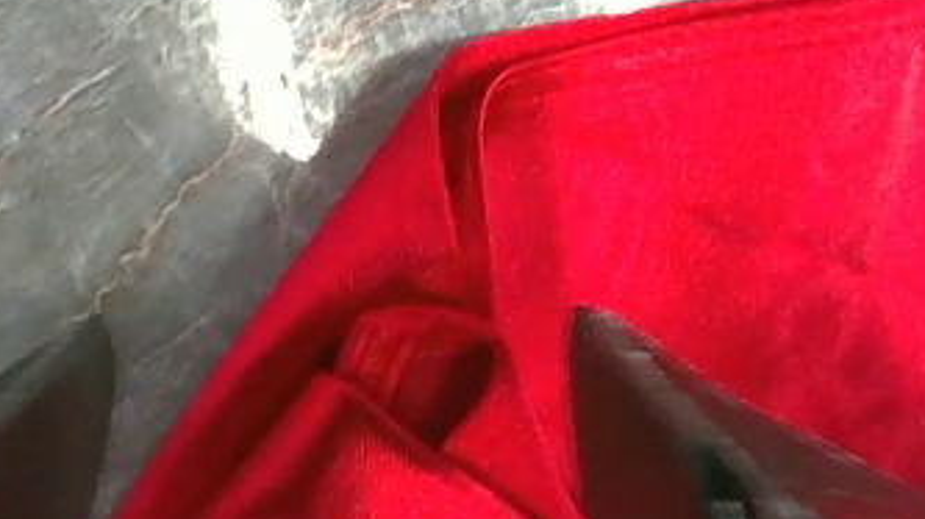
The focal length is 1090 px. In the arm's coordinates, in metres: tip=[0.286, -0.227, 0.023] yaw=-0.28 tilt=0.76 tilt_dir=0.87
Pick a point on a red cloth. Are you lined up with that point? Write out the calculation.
Red cloth: pixel (898, 203)
Spot straight below the gripper: (306, 317)
Gap right in the image ≈ 0.115 m
Gap up in the image ≈ 0.008 m
Image right, in the arm's axes = (cos(yaw), sin(yaw)) = (cos(-0.28), sin(-0.28)) = (0.961, -0.276)
Image up, in the arm's axes = (-sin(yaw), cos(yaw)) = (0.276, 0.961)
Move = gap right × image right + gap up × image up = 0.115 × (0.961, -0.276) + 0.008 × (0.276, 0.961) = (0.113, -0.024) m
Target = tip + move = (0.286, -0.227) + (0.113, -0.024) = (0.399, -0.251) m
Length of the move = √(0.113² + (-0.024)²) = 0.116 m
Lined up (within 0.02 m)? 0.116 ≥ 0.02, so no
